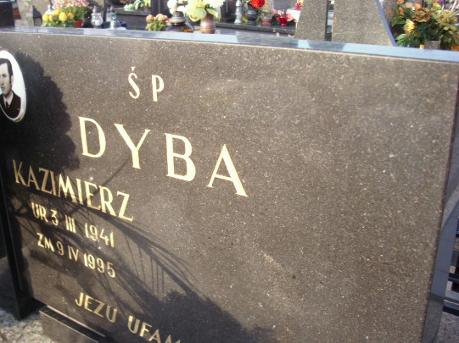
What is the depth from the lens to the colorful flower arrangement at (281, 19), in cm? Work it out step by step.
Edges: (271, 17), (294, 20)
Real size across the line of sight ~ 19.8 cm
Size in the image = sqrt((294 - 271)**2 + (20 - 17)**2) = 23 px
Focal length ~ 580 px
Distance = focal length * real size / size in the image = 580 * 19.8 / 23 = 499.3 cm
